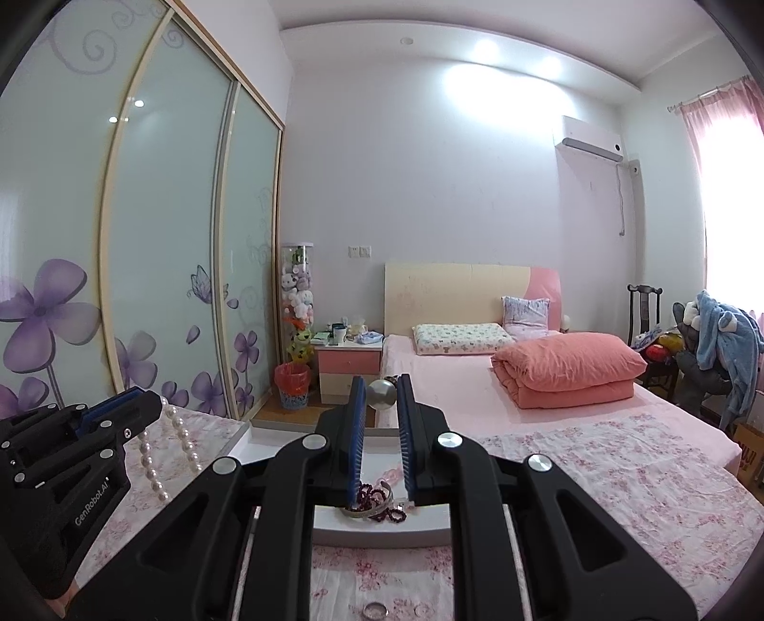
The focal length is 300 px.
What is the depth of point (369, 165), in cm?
217.4
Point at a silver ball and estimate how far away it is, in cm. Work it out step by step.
Location: (381, 395)
Endpoints: (381, 378), (381, 410)
Span in the image = 410 - 378 = 32 px
Physical span: about 1.4 cm
Depth = focal length * physical span / span in the image = 300 * 1.4 / 32 = 13.1 cm
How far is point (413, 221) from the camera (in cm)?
222.5
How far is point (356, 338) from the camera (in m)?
2.113
